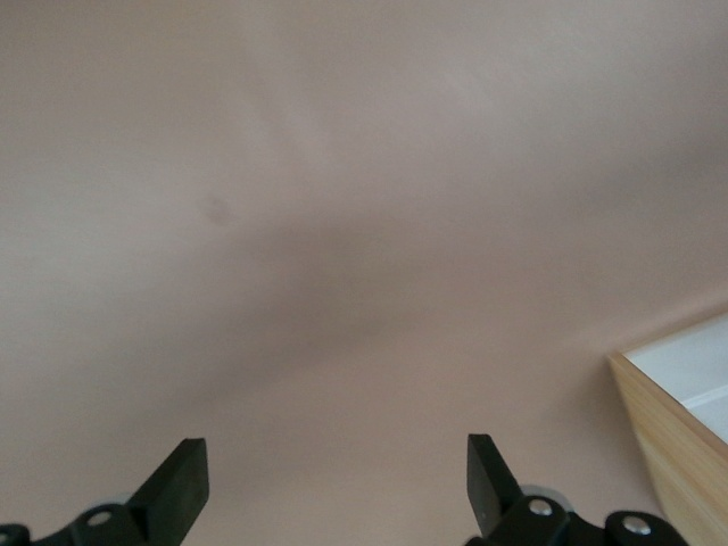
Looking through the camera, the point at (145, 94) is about 419 mm away.
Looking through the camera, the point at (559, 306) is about 472 mm away.
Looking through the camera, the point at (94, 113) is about 424 mm away.
